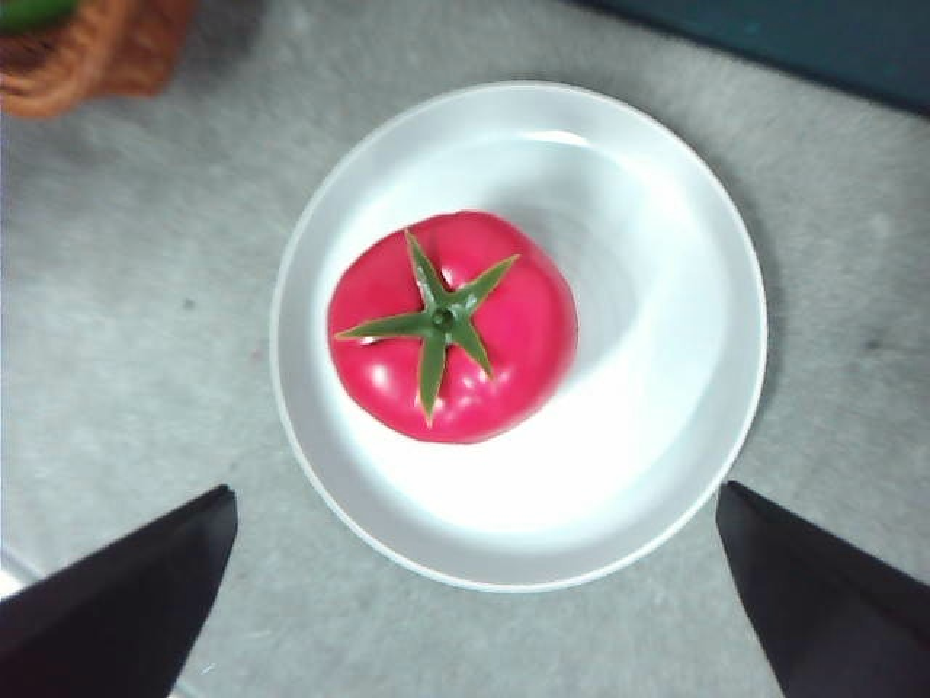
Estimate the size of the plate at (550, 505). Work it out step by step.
Real span ≈ 18.4 cm
Edge pixels: (518, 83), (518, 591)
Span in pixels = 591 − 83 = 508 px
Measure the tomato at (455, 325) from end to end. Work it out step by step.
Real span ≈ 7.4 cm
Edge pixels: (369, 412), (535, 246)
Span in pixels = √((535 − 369)² + (412 − 246)²) = 235 px
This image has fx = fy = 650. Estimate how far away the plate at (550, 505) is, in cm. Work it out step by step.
Depth = focal length × real span / span in pixels = 650 × 18.4 / 508 = 23.5 cm
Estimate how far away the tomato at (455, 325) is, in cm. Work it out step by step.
Depth = focal length × real span / span in pixels = 650 × 7.4 / 235 = 20.5 cm
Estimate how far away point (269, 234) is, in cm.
29.1
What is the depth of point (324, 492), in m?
0.25
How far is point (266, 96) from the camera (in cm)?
29.6
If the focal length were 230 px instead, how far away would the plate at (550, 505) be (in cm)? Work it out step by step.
Depth = focal length × real span / span in pixels = 230 × 18.4 / 508 = 8.3 cm
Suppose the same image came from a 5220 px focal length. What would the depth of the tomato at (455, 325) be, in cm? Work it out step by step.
Depth = focal length × real span / span in pixels = 5220 × 7.4 / 235 = 164.4 cm
